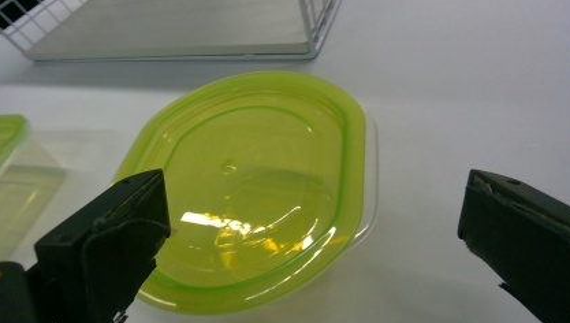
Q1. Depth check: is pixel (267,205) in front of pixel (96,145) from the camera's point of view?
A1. yes

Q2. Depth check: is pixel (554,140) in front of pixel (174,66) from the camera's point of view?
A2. yes

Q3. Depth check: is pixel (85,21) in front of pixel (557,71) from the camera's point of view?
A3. no

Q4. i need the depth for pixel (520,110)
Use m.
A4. 0.163 m

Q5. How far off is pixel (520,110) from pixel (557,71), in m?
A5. 0.037 m

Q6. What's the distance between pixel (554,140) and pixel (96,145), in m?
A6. 0.311 m

